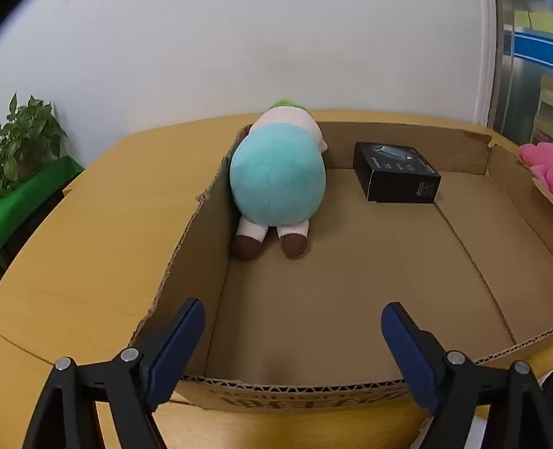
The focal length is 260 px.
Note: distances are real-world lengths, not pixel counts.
[request] How far do you reckon point (280, 354) is from point (449, 229)?
[reply] Approx. 23.4cm.
[request] Of point (299, 398) and point (243, 380), which lies nearer to the camera?
[reply] Point (299, 398).
[request] How far from the camera would you say point (147, 192) is?
[reply] Approx. 38.9cm.
[request] Point (296, 50) or point (280, 354), farther from camera?
[reply] Point (296, 50).
